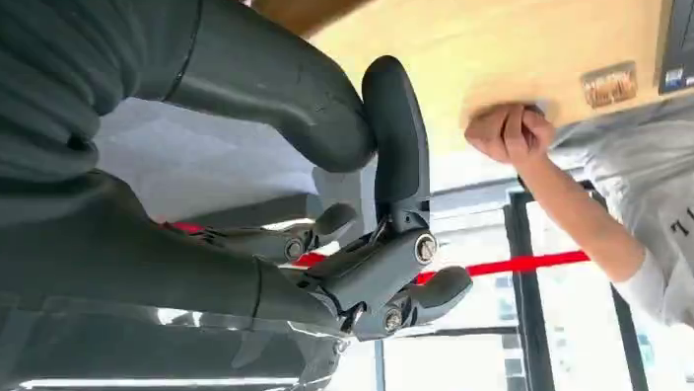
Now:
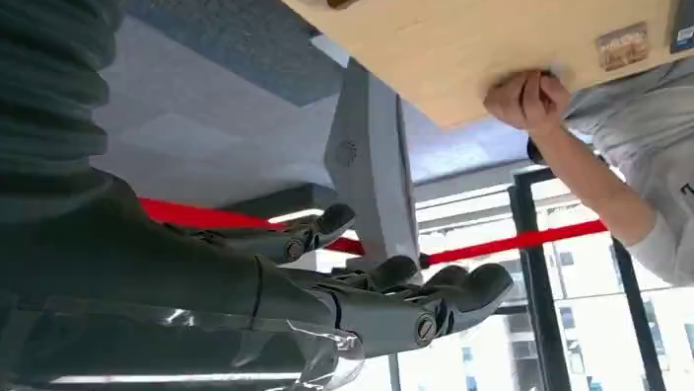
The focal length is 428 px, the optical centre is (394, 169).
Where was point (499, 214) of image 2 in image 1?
[493, 232]
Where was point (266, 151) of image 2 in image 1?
[260, 159]
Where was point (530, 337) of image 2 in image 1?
[520, 354]
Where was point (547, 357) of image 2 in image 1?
[536, 381]
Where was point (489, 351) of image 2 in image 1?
[478, 371]
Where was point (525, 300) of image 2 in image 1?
[515, 320]
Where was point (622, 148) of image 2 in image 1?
[613, 180]
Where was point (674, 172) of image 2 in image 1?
[665, 208]
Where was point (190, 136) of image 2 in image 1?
[184, 141]
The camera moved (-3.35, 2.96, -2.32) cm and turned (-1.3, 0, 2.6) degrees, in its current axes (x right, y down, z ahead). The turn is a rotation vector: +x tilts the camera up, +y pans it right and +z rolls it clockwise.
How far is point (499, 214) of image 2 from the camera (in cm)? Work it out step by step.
Same point in image 1: (493, 232)
Lens distortion: small
Corrected for the turn = (493, 232) rotated by (1.3, 0, -2.6) degrees = (495, 218)
Disparity in x = 495 - 499 = -4 px, too small to triangulate
Estimated depth ≈ 380.4 cm
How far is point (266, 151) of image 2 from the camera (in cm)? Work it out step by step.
Same point in image 1: (260, 159)
Lens distortion: small
Corrected for the turn = (260, 159) rotated by (1.3, 0, -2.6) degrees = (259, 155)
Disparity in x = 259 - 266 = -7 px, too small to triangulate
Estimated depth ≈ 267.7 cm
